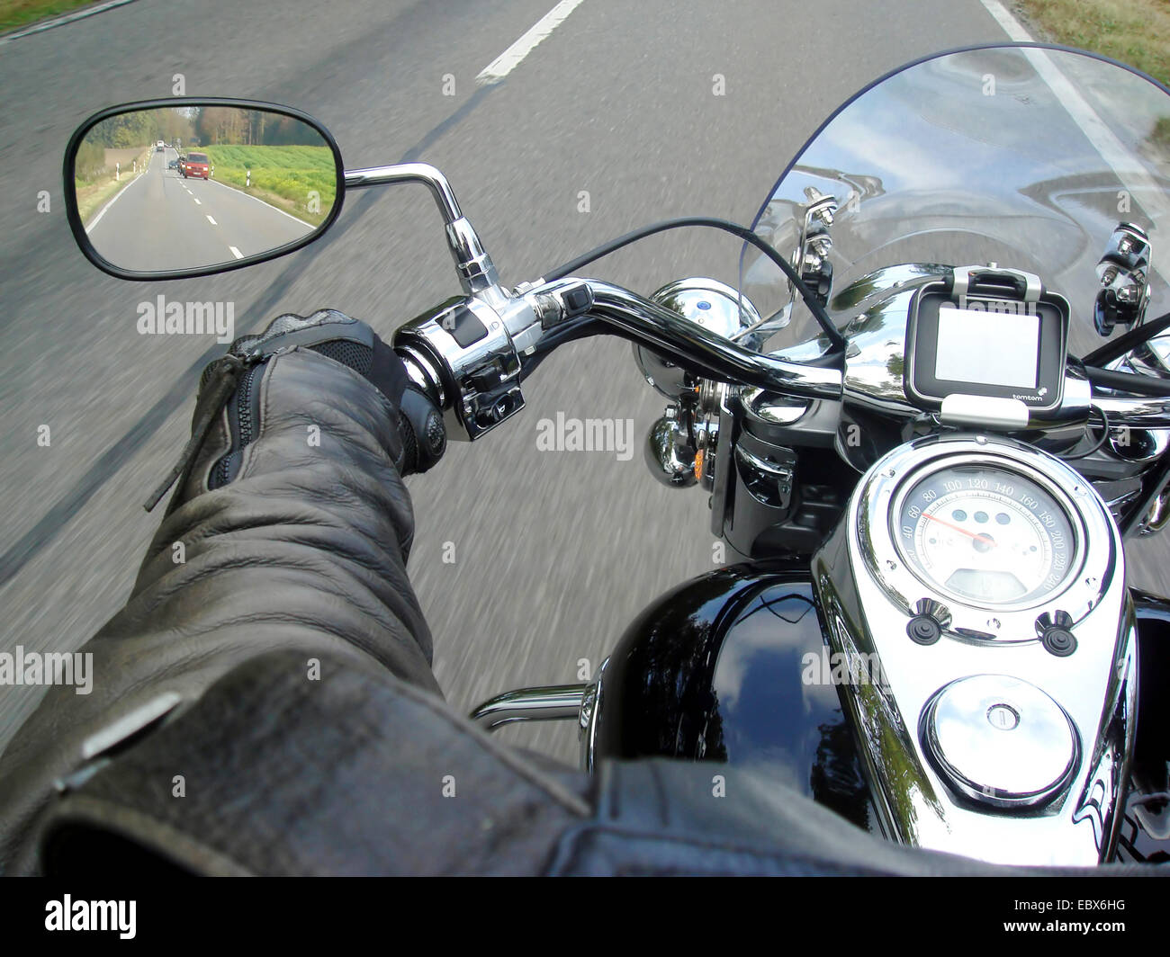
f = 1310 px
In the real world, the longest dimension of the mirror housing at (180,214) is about 8 inches.
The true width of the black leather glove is 5 inches.
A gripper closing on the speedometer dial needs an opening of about 4 inches.
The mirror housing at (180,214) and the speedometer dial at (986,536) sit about 25 inches from each other.
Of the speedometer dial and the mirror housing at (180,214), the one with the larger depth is the mirror housing.
